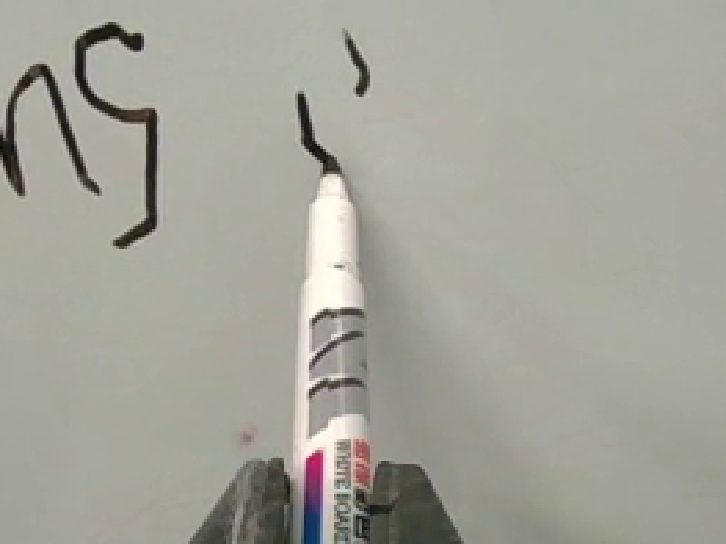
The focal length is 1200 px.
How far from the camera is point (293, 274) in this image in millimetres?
216

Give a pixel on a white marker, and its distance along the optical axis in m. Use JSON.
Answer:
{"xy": [332, 365], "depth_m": 0.162}

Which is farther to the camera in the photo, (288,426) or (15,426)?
(15,426)

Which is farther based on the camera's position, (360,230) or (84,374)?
(84,374)

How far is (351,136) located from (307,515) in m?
0.09

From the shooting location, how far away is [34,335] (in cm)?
24.0

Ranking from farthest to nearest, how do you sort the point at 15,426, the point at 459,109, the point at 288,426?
the point at 15,426 > the point at 288,426 > the point at 459,109

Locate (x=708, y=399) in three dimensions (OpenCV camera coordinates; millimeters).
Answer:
(57, 21, 197)

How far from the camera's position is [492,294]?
20.4cm

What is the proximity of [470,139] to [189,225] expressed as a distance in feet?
0.18

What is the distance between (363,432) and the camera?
15.3cm

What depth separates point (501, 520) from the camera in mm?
217

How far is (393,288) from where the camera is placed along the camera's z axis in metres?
0.21

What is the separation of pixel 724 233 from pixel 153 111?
101mm

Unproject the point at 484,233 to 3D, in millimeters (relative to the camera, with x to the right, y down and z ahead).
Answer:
(21, -6, 201)

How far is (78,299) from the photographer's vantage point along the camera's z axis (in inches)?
9.22

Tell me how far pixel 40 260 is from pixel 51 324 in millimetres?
13

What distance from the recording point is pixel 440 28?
0.19 meters
